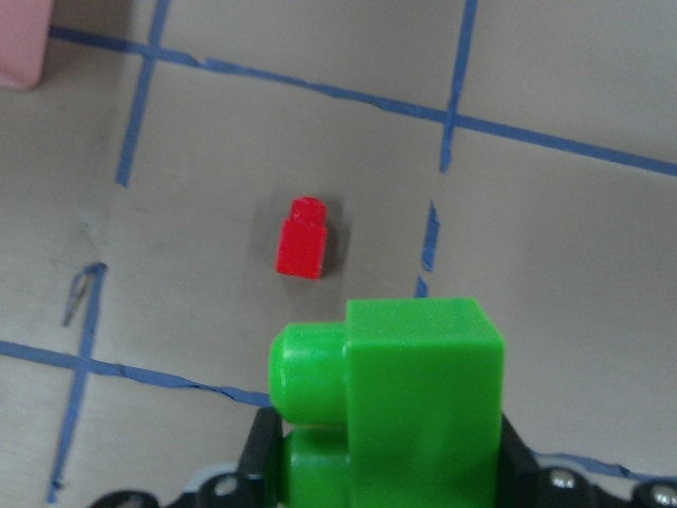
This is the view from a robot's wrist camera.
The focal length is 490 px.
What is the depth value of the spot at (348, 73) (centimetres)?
38.3 centimetres.
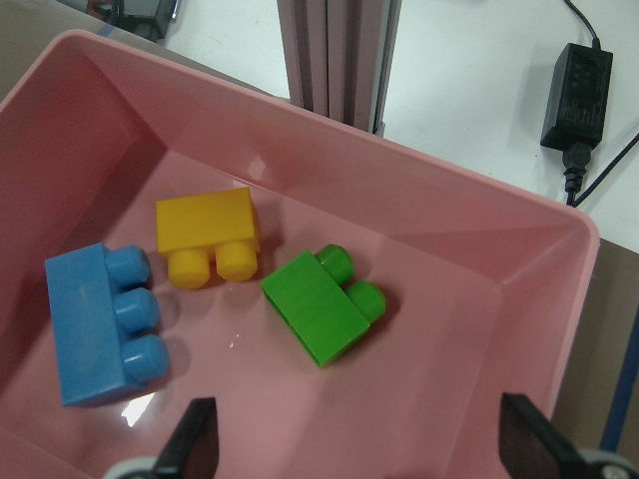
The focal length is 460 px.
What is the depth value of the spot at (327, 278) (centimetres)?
29.1 centimetres.
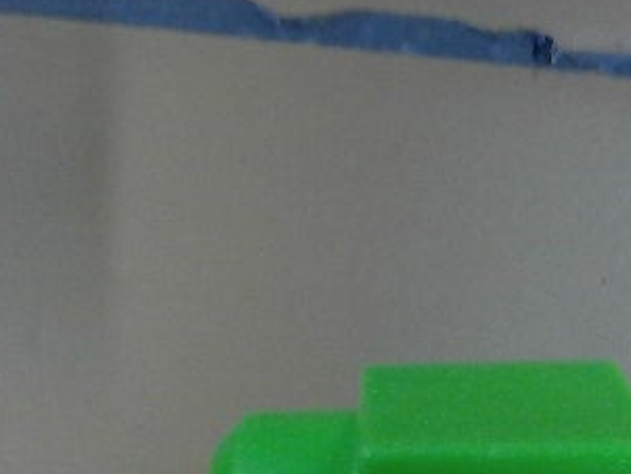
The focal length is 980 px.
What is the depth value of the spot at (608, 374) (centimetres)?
14.0 centimetres.
